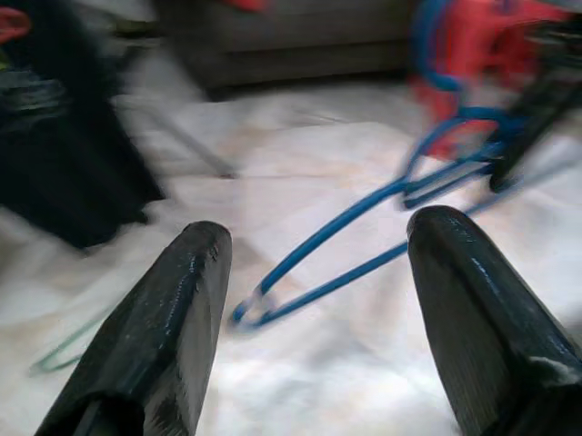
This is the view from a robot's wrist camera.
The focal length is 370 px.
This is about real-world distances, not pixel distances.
Going straight from pixel (x=207, y=265) to pixel (x=222, y=244) covers 0.6 in.
The straight-line distance between pixel (x=364, y=388) and pixel (x=505, y=269) is 31.7 in.
The distance separating pixel (x=427, y=317) and pixel (x=115, y=185) is roughly 35.4 in.
Judging by eye, pixel (x=222, y=244) is 3.6 in from the camera.
The photo places pixel (x=364, y=388) at a depth of 30.9 in.
